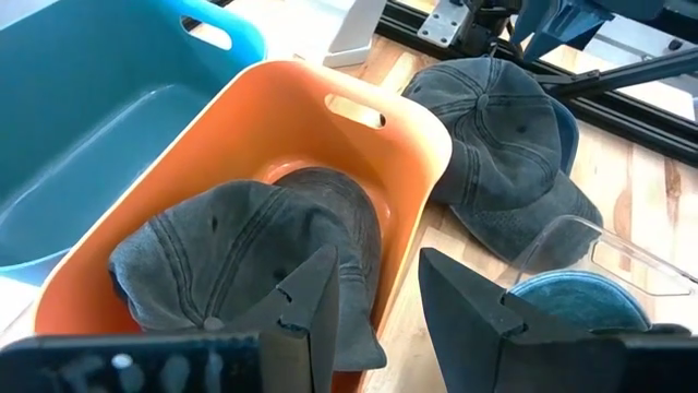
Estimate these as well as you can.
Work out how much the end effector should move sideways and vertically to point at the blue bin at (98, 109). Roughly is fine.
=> left by 29 centimetres, then up by 2 centimetres
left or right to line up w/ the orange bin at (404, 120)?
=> right
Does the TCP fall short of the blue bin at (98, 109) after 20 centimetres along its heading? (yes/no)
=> yes
